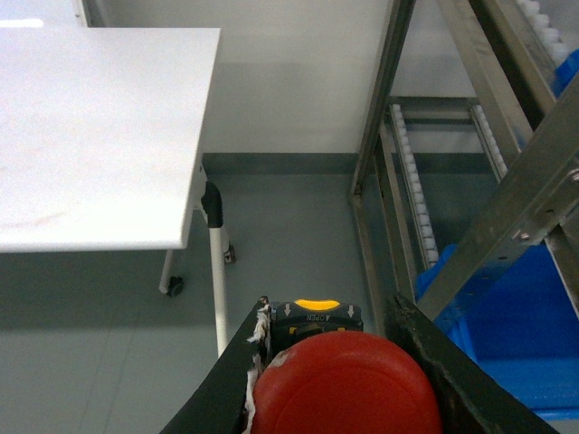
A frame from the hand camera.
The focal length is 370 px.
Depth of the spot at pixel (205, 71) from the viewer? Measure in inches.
23.8 in
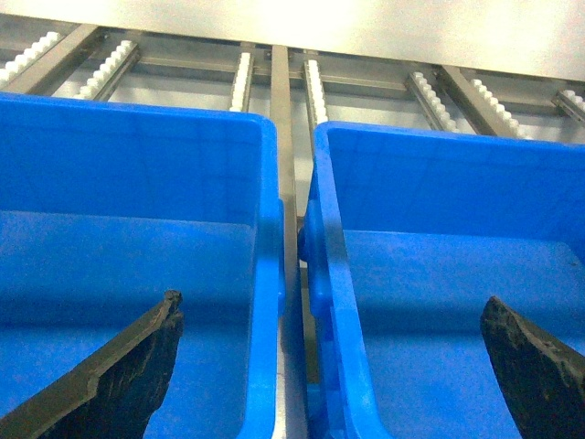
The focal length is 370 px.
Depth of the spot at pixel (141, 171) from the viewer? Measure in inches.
16.5 in
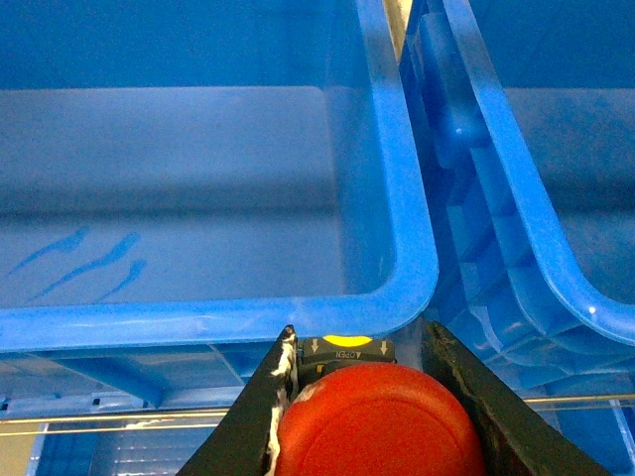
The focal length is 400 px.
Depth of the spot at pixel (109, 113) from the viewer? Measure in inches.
15.8 in
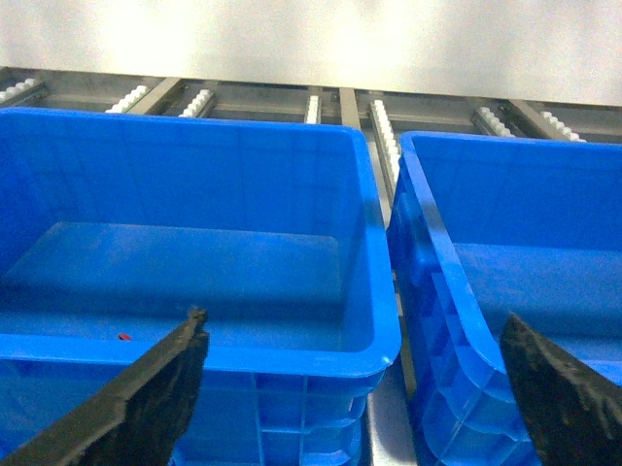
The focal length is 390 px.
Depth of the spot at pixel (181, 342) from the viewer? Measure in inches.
3.4 in
